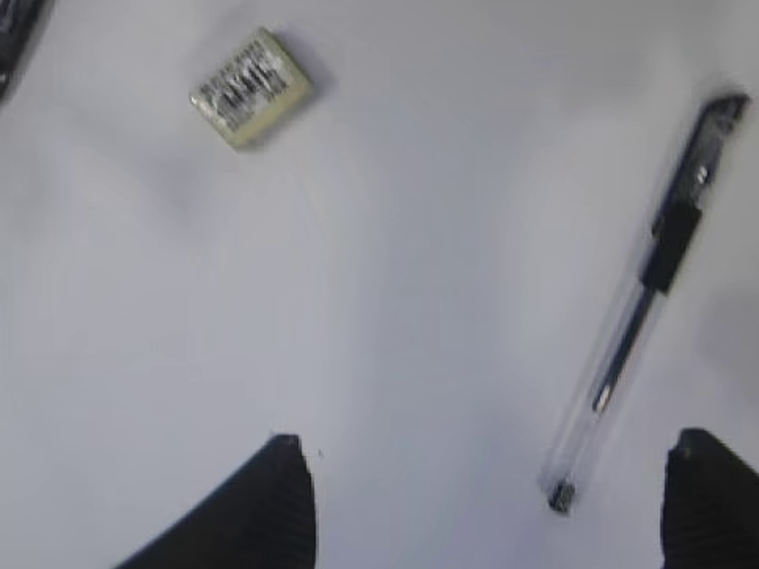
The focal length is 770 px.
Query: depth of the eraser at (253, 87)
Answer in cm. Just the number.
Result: 24.1
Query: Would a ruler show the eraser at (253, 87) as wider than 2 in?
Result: no
